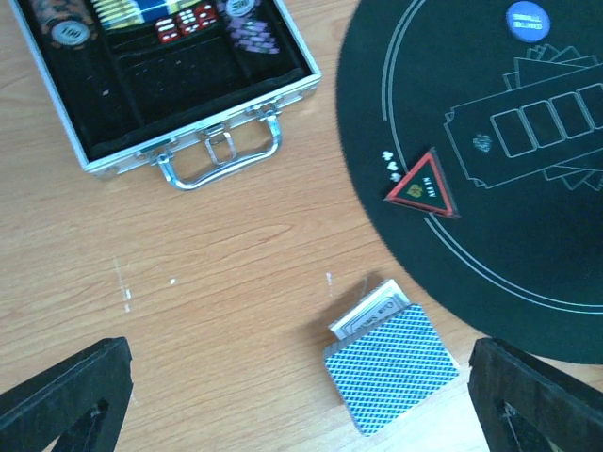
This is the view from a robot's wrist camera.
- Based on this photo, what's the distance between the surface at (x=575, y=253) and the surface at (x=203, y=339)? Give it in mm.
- 348 mm
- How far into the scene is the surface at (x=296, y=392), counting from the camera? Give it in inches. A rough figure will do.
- 12 in
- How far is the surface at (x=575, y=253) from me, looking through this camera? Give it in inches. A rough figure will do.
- 14 in
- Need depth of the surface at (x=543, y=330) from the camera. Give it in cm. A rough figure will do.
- 33 cm
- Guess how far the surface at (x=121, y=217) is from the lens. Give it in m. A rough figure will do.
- 0.30 m
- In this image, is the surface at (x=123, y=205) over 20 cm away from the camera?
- yes
